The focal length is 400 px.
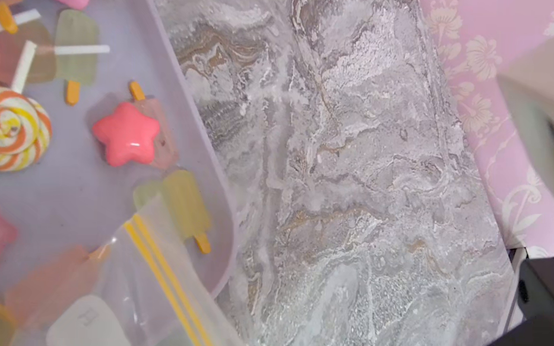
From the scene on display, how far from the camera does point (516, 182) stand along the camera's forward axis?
503mm

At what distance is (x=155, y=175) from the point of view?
0.174m

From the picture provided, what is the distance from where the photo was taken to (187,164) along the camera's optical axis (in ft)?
0.607

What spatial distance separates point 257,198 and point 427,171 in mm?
213

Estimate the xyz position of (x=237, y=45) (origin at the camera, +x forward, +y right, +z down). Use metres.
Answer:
(0.232, -0.022, -0.066)

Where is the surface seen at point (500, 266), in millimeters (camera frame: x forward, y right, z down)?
(442, 259, 101)

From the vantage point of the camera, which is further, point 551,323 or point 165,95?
point 165,95

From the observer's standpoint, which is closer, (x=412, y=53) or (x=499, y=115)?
(x=412, y=53)

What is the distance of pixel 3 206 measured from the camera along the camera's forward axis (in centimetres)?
13.5

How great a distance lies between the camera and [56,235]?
0.471ft

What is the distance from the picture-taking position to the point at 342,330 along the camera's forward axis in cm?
23.8

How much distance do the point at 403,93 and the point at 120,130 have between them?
27.8cm

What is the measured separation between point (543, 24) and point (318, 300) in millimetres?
412

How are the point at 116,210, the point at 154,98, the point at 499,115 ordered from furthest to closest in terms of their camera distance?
the point at 499,115
the point at 154,98
the point at 116,210

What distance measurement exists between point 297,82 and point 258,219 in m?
0.095

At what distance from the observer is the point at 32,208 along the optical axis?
14.1 cm

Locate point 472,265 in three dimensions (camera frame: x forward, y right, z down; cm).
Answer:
(38.9, 20.0, 8.8)

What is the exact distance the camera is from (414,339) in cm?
28.8

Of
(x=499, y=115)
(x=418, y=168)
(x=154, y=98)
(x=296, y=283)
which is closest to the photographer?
(x=154, y=98)

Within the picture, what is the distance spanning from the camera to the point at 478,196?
1.454 feet

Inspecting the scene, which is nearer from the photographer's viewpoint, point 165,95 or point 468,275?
point 165,95

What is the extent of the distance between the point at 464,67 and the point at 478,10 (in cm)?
6.3

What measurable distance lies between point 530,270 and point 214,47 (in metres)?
0.176
